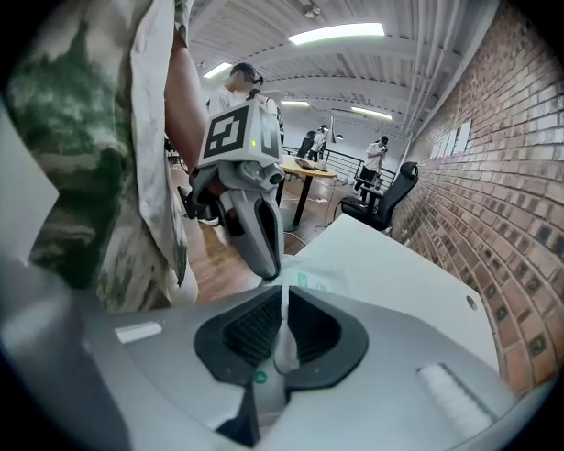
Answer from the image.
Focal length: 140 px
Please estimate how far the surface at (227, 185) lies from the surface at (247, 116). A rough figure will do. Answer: Looks like 7 cm.
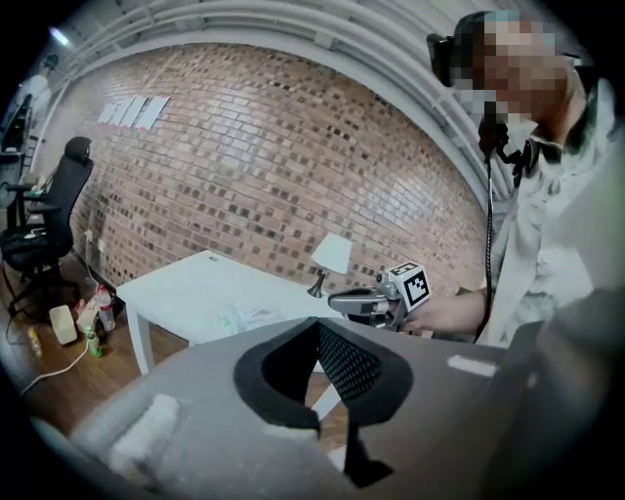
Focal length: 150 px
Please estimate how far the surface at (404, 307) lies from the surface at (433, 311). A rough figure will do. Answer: Looks like 8 cm.
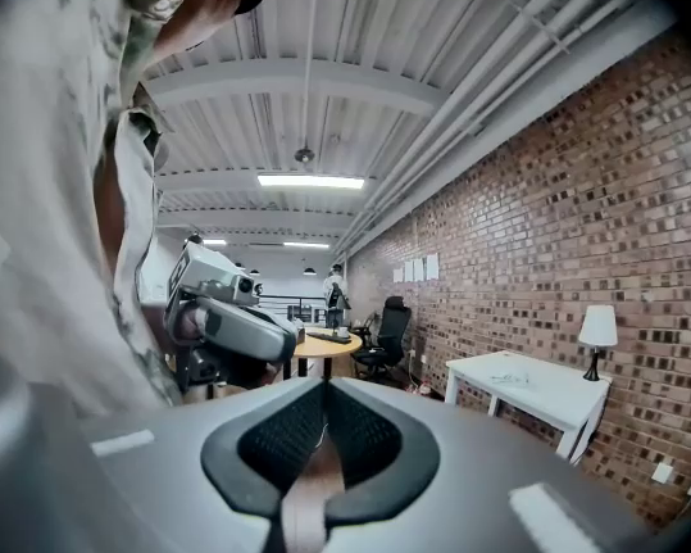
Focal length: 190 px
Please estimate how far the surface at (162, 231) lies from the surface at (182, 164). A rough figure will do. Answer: Looks like 288 cm.
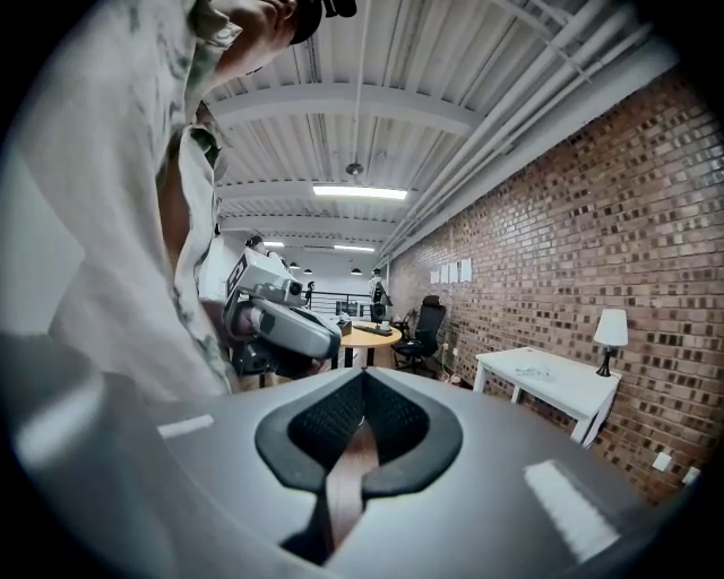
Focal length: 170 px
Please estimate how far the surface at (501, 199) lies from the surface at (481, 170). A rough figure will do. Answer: Looks like 55 cm.
